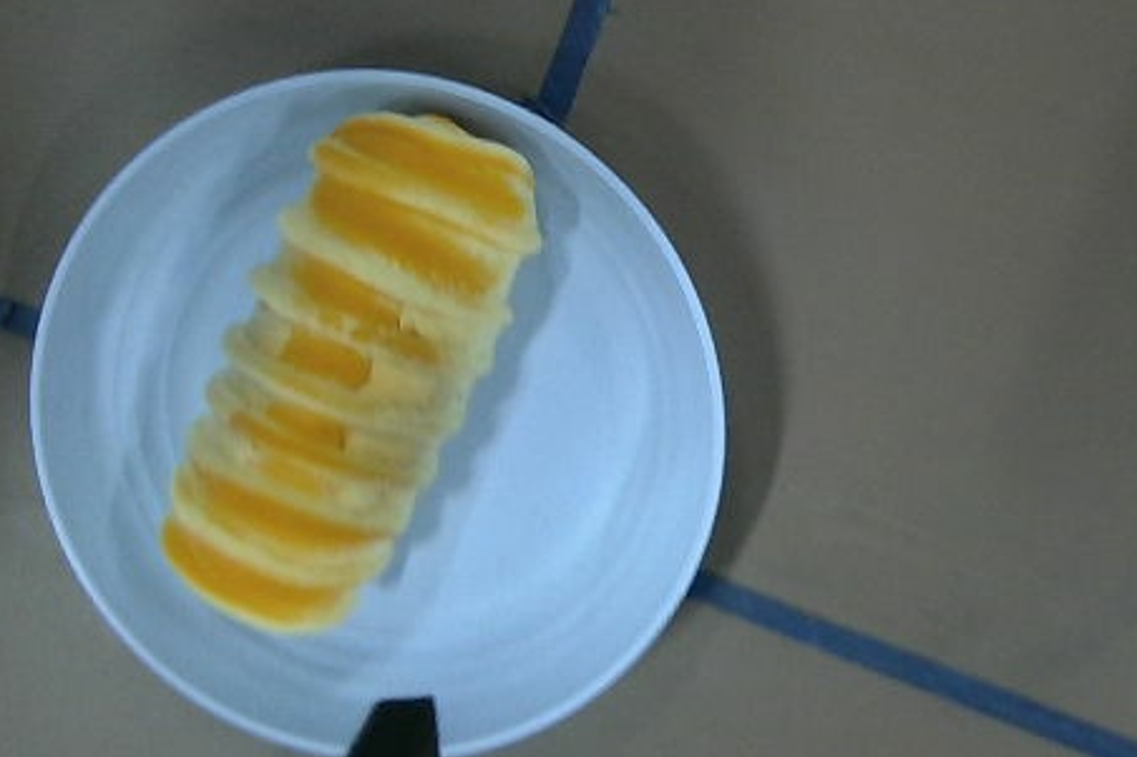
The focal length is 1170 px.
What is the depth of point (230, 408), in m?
0.307
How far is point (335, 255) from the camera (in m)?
0.299
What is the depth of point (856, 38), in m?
0.329
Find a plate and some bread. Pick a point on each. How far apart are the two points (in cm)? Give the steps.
Plate: pixel (549, 557), depth: about 34.8 cm
Bread: pixel (335, 401), depth: about 30.3 cm
Offset in the image plane: about 7.1 cm
Depth offset = 34.8 - 30.3 = 4.5 cm
Distance = sqrt(offset in the image plane^2 + depth offset^2) = sqrt(7.1^2 + 4.5^2) = 8.4 cm
